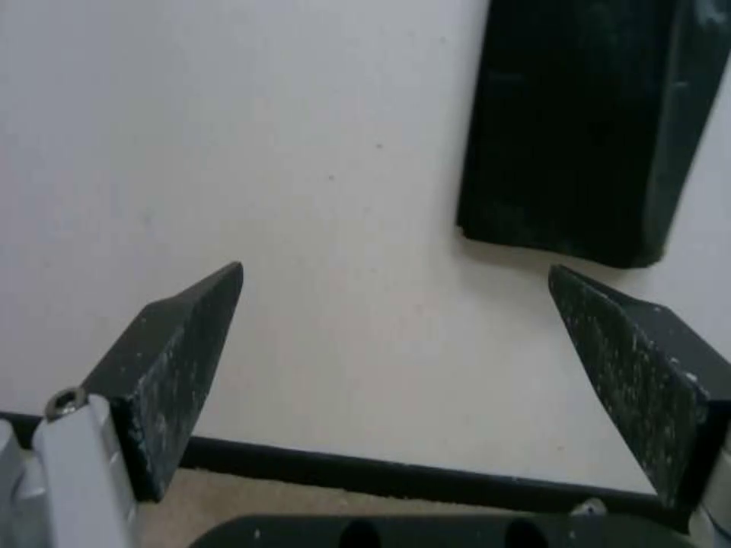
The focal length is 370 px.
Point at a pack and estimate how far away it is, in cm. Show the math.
Location: (579, 129)
Opposite edges: (473, 101), (700, 138)
Size in the image = √((700 - 473)² + (138 - 101)²) = 230 px
Physical size ≈ 26.8 cm
Distance = focal length × physical size / size in the image = 370 × 26.8 / 230 = 43.1 cm
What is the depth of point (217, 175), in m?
0.499
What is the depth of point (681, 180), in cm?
45.1
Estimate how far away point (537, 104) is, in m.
0.431
